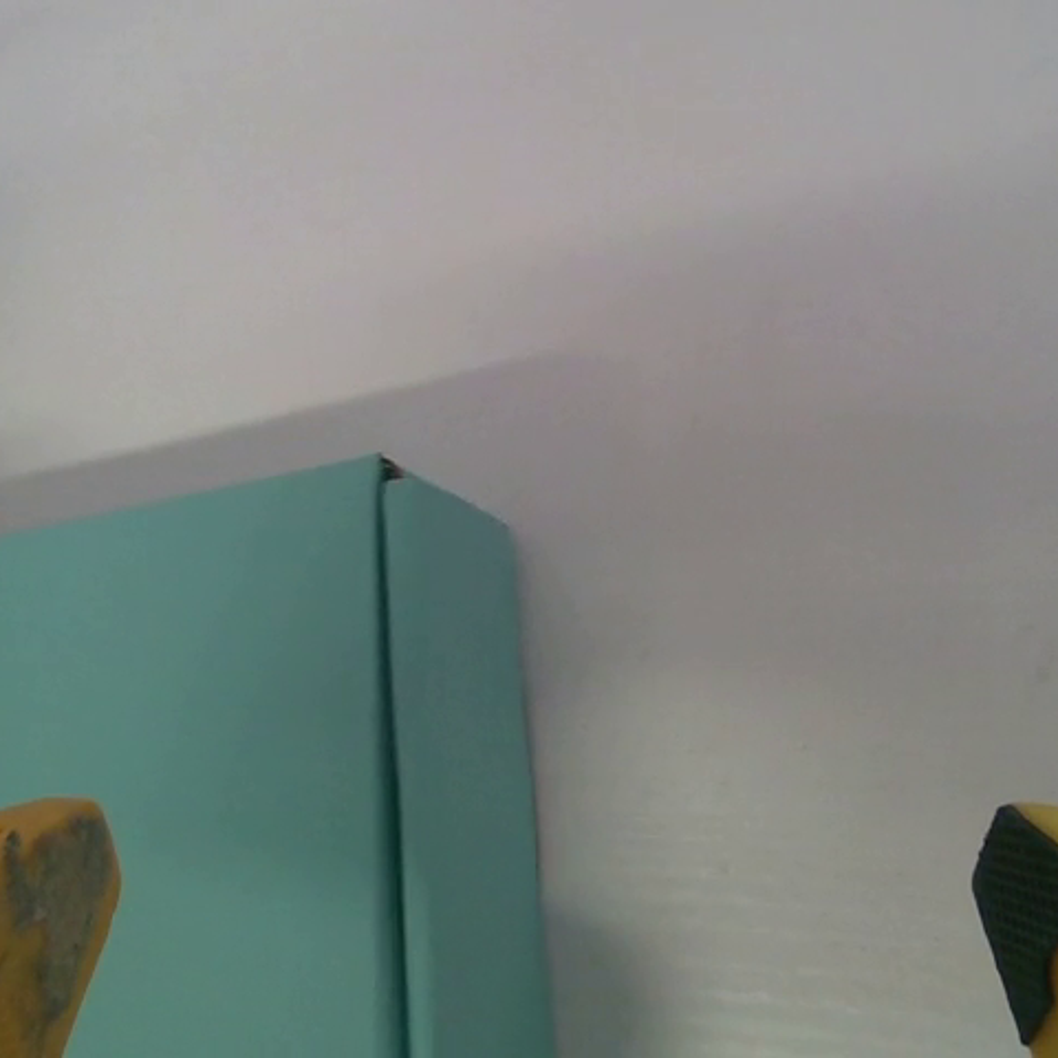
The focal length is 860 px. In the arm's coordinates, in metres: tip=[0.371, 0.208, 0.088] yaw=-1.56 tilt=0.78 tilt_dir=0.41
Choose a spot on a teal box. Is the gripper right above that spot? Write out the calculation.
Teal box: at (150, 627)
Going straight down, the gripper lands at: (685, 811)
Gap right in the image ≈ -0.077 m
Gap up in the image ≈ 0.032 m
Image right, in the arm's axes = (cos(yaw), sin(yaw)) = (cos(-1.56), sin(-1.56)) = (0.011, -1.000)
Image up, in the arm's axes = (-sin(yaw), cos(yaw)) = (1.000, 0.011)
Move = gap right * image right + gap up * image up = -0.077 * (0.011, -1.000) + 0.032 * (1.000, 0.011) = (0.031, 0.077) m
Target = tip + move = (0.371, 0.208) + (0.031, 0.077) = (0.402, 0.285) m
Distance to move = sqrt(0.031^2 + 0.077^2) = 0.083 m
Lined up (within 0.02 m)? 0.083 >= 0.02, so no
